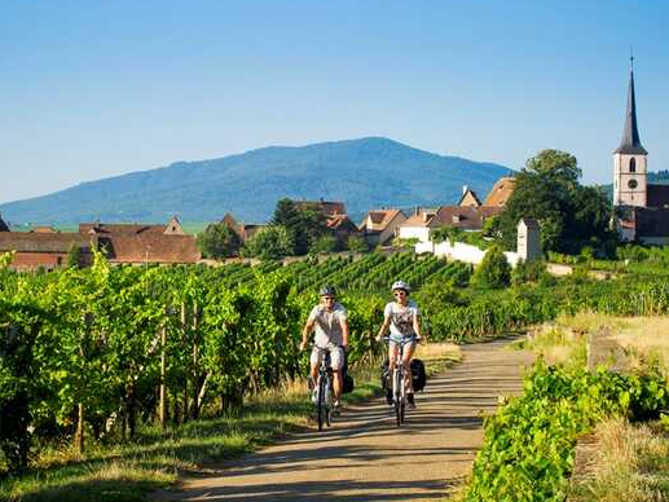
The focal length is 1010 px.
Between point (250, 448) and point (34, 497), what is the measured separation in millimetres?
3710

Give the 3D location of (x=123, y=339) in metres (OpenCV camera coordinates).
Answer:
(-2.79, 1.18, 13.34)

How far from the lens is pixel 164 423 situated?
1343cm

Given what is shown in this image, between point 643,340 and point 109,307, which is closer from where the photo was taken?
point 109,307

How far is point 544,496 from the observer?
6174mm

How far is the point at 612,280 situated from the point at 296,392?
62.6 metres

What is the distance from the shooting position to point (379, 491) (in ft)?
29.3

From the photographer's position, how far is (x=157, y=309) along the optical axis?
551 inches

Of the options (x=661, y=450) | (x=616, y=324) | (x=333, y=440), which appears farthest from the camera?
(x=616, y=324)

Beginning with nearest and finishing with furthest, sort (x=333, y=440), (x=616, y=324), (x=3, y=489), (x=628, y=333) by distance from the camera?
(x=3, y=489) < (x=333, y=440) < (x=628, y=333) < (x=616, y=324)

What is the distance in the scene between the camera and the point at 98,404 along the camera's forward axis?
39.6 ft

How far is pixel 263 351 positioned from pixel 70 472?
29.0ft

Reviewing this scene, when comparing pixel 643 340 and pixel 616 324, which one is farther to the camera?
pixel 616 324

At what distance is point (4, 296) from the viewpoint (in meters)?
11.0

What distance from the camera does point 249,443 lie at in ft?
39.5

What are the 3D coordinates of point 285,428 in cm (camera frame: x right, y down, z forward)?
(-65, 235, 1345)

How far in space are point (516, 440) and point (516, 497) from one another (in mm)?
1133

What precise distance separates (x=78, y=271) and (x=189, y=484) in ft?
18.4

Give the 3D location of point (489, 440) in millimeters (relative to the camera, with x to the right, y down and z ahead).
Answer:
(1121, 1370, 7440)

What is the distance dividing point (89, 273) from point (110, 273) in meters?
0.45

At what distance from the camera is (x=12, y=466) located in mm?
10699

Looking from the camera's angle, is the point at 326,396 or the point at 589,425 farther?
the point at 326,396

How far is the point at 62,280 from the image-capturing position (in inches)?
530
